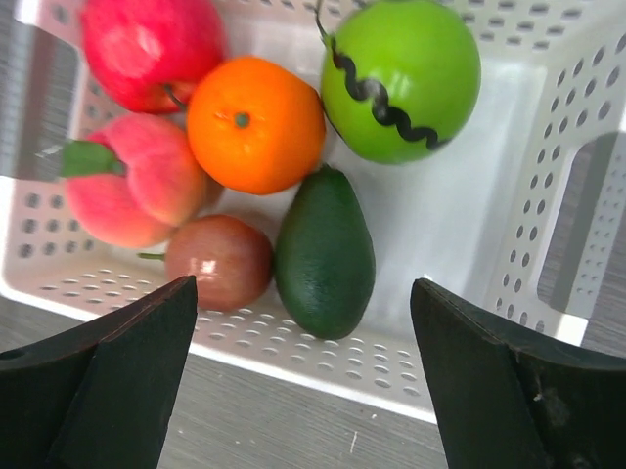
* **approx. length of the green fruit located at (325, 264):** 97 mm
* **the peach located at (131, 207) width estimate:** 73 mm
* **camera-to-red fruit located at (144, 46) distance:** 193 mm
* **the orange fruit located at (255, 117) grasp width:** 74 mm
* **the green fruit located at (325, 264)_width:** 54 mm
